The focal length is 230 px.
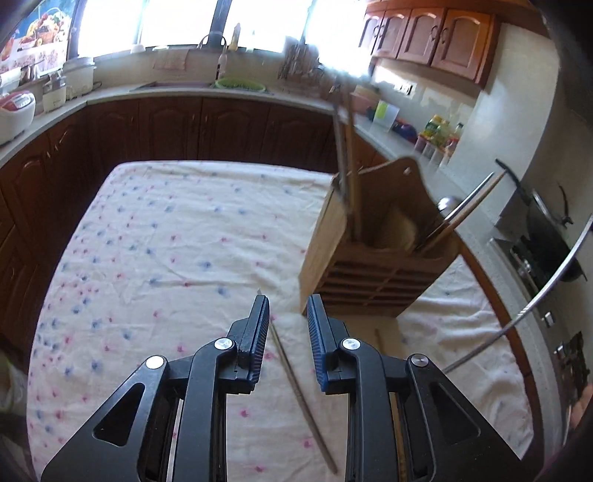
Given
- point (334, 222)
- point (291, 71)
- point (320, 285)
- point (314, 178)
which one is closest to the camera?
point (334, 222)

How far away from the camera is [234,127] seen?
3.502 ft

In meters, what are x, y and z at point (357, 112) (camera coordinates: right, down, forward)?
(0.494, -0.905, 1.337)

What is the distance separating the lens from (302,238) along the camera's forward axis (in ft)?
1.133

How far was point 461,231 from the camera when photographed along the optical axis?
0.451 metres

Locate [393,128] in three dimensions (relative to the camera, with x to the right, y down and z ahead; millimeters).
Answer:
(697, -740, 1225)

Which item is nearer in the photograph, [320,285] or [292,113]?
[320,285]

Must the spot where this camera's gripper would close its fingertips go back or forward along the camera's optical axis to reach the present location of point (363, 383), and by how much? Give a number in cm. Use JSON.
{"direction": "back", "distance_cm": 7.1}

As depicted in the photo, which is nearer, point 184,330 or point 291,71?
point 184,330

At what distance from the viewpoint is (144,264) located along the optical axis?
244 millimetres

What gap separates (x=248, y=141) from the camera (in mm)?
1143

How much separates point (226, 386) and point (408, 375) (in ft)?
0.210

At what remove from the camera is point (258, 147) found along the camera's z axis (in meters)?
1.180

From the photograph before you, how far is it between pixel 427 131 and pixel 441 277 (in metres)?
1.057

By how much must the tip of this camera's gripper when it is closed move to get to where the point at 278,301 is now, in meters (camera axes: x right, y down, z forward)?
(-0.008, 0.032, 0.127)

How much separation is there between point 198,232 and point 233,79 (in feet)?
4.245

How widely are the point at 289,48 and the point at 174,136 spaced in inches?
35.94

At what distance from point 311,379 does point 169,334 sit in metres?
0.148

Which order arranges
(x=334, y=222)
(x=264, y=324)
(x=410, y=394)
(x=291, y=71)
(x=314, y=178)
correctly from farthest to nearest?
(x=291, y=71) > (x=314, y=178) > (x=334, y=222) > (x=264, y=324) > (x=410, y=394)

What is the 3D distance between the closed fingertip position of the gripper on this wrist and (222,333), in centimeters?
11.8

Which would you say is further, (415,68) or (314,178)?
(415,68)

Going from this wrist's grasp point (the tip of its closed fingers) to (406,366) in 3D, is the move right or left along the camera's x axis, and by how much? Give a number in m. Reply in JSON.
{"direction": "right", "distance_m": 0.045}

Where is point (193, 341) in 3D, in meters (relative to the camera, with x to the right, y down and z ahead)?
(-0.090, 0.096, 0.198)

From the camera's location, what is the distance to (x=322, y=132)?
116.8 centimetres

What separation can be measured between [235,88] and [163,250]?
3.818 ft

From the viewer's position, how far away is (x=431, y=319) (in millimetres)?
284

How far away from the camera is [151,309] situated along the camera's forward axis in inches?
8.17
